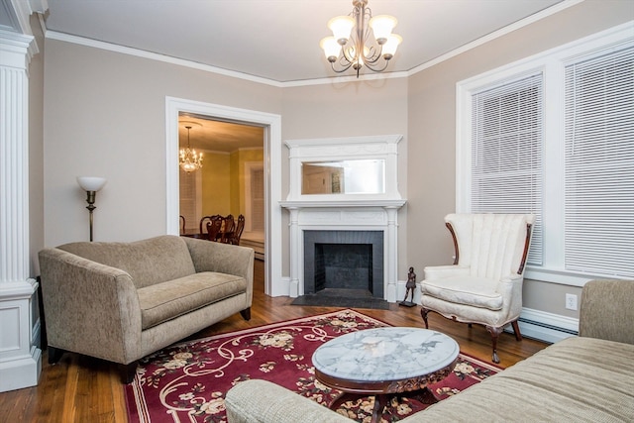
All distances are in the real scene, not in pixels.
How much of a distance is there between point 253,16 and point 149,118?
4.90ft

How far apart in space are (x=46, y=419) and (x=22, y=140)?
1644 mm

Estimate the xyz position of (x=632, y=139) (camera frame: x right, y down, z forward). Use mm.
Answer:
(2220, -509, 2438)

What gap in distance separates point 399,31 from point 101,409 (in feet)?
11.7

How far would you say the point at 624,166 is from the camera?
2.47 meters

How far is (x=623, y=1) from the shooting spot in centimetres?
242

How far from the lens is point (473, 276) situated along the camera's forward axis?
2.98m

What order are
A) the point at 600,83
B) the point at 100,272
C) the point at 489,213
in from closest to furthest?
the point at 100,272
the point at 600,83
the point at 489,213

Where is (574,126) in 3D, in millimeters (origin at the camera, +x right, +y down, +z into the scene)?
(2019, -669, 2721)

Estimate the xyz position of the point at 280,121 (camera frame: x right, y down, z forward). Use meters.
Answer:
(-0.45, -1.13, 4.36)

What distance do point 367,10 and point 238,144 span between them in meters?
5.28

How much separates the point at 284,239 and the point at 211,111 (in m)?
1.74

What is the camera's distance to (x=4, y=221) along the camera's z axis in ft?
6.96

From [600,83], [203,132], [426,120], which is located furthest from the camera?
[203,132]

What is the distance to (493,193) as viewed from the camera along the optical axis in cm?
331

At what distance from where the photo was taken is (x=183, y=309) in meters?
2.55

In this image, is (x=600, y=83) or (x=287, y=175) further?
(x=287, y=175)

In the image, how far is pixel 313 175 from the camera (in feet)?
14.1

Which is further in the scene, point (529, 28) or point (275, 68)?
point (275, 68)

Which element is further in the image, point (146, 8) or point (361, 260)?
point (361, 260)

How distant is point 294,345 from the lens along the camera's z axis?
2719 millimetres

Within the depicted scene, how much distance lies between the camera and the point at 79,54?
3186 millimetres

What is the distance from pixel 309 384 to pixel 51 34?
3.62 metres
